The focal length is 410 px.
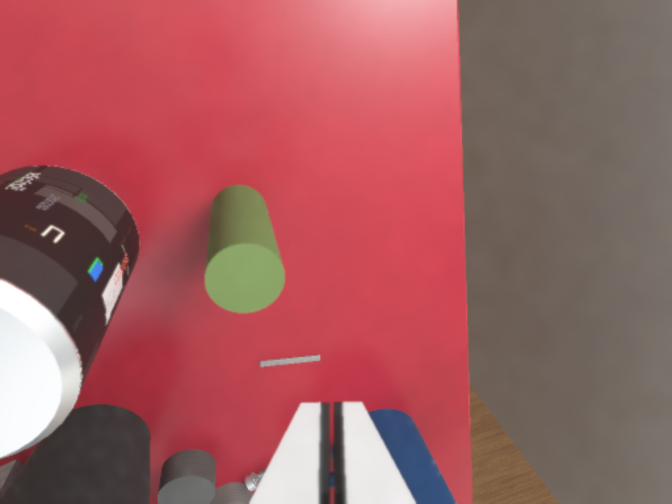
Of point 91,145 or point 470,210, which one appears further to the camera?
point 470,210

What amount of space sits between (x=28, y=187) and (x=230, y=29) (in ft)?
0.361

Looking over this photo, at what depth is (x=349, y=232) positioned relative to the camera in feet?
0.821

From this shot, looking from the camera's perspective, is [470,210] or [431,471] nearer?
[431,471]

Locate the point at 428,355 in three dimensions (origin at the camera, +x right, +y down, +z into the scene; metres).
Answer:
(0.069, 0.077, 0.308)

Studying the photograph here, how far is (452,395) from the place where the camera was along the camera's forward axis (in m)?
0.333

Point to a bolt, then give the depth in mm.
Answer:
[253, 479], 309 mm

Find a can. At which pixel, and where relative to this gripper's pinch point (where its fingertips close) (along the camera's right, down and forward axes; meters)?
(55,292), offset (-0.085, -0.027, 0.023)

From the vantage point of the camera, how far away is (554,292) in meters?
0.737

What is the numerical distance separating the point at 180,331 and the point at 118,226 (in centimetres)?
8.6

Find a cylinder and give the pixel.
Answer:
(242, 252)

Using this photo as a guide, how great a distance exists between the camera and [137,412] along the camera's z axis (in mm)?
268

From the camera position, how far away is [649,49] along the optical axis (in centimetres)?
46.2

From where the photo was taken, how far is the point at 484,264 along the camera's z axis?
96.1cm

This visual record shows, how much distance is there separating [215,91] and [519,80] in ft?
2.091

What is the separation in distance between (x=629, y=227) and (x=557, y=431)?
19.79 inches

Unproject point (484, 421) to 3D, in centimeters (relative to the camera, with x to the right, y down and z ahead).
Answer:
(53.1, 60.5, 147.1)

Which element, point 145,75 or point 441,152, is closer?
point 145,75

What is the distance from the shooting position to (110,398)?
0.259 m

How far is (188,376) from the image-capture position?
26.5 cm
